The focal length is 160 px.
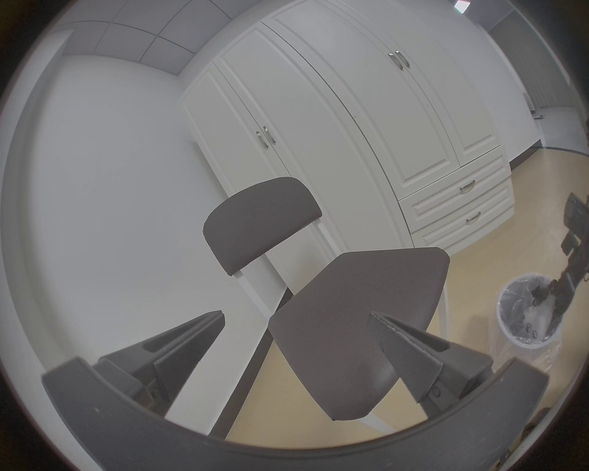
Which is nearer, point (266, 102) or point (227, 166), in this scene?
point (266, 102)

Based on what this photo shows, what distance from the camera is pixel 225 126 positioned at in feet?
2.482

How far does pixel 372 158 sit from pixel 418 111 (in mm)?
344

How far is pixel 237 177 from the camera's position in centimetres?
84.9

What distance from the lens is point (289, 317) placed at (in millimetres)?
385

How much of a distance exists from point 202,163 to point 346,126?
3.692 feet

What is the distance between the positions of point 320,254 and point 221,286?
23.85 inches

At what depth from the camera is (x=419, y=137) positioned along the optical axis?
1.760 ft

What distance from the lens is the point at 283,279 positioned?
1010 mm

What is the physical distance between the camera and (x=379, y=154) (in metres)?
0.624

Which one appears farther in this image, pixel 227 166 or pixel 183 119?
pixel 183 119

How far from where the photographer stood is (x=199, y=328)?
0.068 m

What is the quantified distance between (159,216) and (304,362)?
0.930m

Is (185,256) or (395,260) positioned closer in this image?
(395,260)

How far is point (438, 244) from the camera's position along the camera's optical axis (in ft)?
2.193

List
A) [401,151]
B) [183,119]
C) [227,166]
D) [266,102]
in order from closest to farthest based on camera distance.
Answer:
[401,151]
[266,102]
[227,166]
[183,119]

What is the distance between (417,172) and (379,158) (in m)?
0.202

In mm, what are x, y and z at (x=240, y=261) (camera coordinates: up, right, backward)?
(-70, -151, -434)

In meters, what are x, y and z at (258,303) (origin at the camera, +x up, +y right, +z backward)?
(-0.203, -0.107, -0.450)

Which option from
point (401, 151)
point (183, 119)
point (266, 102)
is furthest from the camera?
point (183, 119)

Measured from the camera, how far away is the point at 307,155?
715mm

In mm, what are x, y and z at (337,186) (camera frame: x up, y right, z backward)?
(241, 207, -731)

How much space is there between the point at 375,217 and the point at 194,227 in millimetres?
1018
